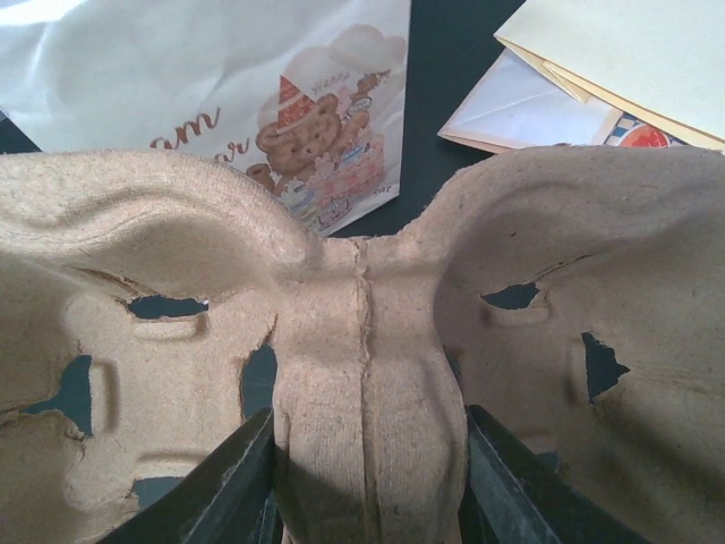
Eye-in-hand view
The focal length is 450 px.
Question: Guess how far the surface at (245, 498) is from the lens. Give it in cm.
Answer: 7.0 cm

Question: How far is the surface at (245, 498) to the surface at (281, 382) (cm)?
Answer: 1.9 cm

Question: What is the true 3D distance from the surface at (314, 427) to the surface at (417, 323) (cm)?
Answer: 2.5 cm

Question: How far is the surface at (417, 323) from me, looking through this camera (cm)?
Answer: 7.8 cm

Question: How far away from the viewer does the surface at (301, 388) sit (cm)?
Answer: 7.4 cm

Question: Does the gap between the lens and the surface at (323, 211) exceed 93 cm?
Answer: no

